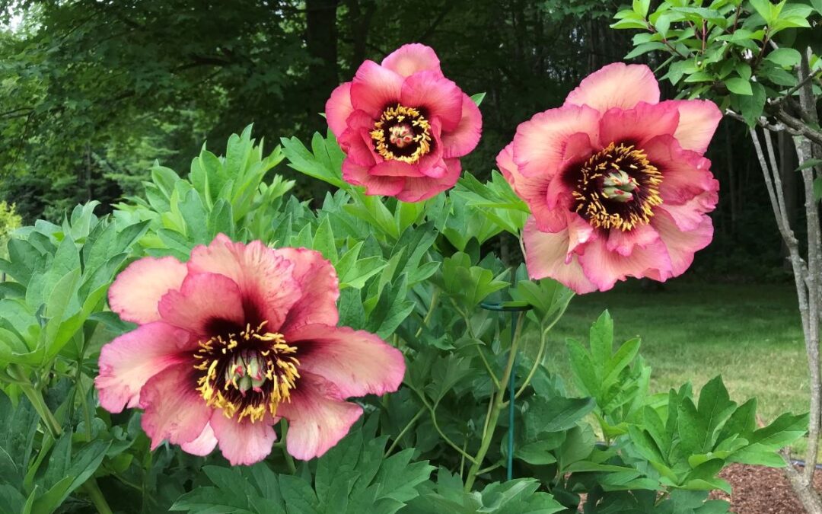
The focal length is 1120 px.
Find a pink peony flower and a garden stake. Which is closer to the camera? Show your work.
Pink peony flower: at (240, 352), depth ≈ 61.5 cm
Garden stake: at (511, 378), depth ≈ 76.3 cm
Depths: 61.5 < 76.3
Answer: pink peony flower
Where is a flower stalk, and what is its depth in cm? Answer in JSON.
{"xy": [495, 409], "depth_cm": 77.3}
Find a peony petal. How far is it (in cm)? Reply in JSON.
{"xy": [349, 359], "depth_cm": 61.8}
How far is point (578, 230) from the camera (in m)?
0.668
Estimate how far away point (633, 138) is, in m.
0.674
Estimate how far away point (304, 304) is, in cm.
60.7
